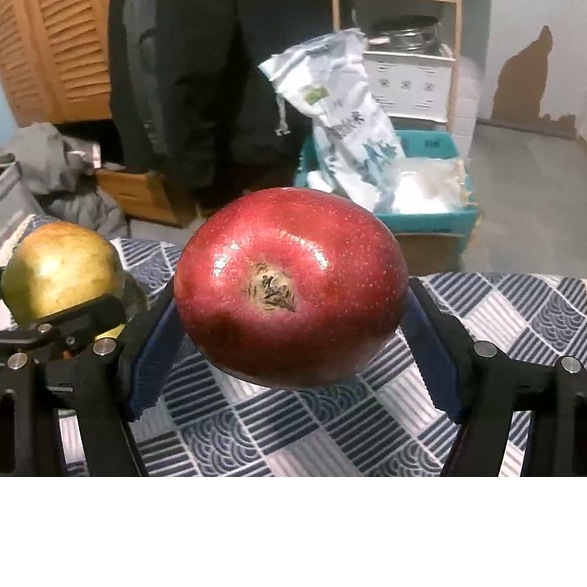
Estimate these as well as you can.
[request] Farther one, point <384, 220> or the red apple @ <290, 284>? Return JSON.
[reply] {"value": "point <384, 220>"}
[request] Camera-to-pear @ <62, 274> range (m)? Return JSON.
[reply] {"value_m": 0.133}
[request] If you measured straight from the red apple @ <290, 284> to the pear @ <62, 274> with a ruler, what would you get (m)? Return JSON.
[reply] {"value_m": 0.126}
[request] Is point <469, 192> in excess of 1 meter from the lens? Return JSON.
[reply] {"value": false}
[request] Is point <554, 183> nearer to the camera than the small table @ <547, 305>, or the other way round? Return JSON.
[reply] {"value": "small table @ <547, 305>"}
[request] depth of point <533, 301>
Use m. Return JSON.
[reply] {"value_m": 0.364}
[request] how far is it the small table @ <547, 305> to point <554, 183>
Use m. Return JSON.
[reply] {"value_m": 1.080}
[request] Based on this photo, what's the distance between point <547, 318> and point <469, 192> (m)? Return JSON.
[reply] {"value_m": 0.260}
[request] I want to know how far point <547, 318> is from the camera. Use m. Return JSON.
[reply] {"value_m": 0.347}
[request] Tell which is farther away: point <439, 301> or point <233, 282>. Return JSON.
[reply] {"value": "point <439, 301>"}
